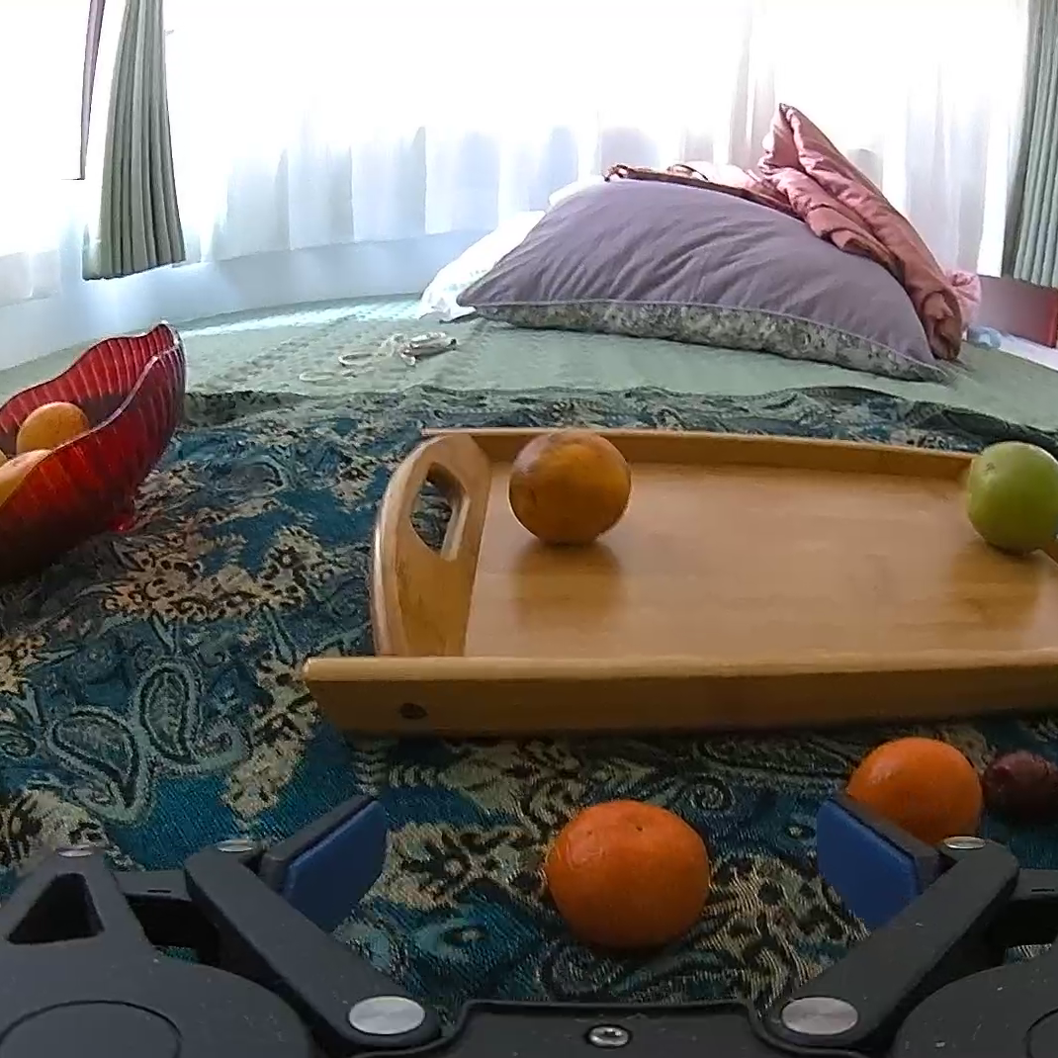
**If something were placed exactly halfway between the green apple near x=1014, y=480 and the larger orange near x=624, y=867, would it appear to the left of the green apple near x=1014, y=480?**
Yes.

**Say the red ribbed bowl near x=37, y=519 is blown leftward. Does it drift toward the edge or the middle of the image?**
The edge.

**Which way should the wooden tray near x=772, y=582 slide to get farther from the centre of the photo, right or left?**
Right.

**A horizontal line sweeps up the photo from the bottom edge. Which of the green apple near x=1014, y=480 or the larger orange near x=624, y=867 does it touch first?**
The larger orange.

